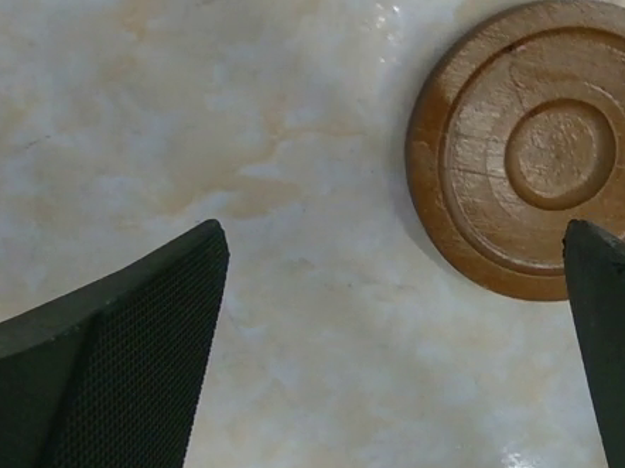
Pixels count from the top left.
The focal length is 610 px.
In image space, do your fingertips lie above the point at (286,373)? Yes.
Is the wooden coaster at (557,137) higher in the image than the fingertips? Yes.
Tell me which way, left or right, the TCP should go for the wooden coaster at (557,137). right
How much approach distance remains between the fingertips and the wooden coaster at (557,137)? The wooden coaster at (557,137) is 65mm ahead.
